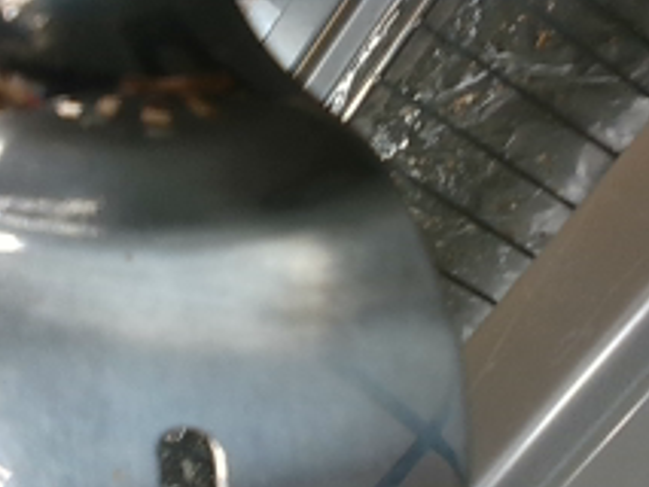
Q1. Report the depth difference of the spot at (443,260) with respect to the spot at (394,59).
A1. Along the optical axis, the spot at (443,260) is offset behind the spot at (394,59) by 4.4 cm.

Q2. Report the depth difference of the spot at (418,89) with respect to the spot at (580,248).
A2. Along the optical axis, the spot at (418,89) is offset behind the spot at (580,248) by 14.8 cm.

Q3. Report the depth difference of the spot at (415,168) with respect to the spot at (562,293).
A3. Along the optical axis, the spot at (415,168) is offset behind the spot at (562,293) by 16.5 cm.

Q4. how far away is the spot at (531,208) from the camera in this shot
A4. The range from the camera to the spot at (531,208) is 32.5 cm.

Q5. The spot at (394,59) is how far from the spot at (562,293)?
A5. The estimated distance from the spot at (394,59) to the spot at (562,293) is 15.4 cm.

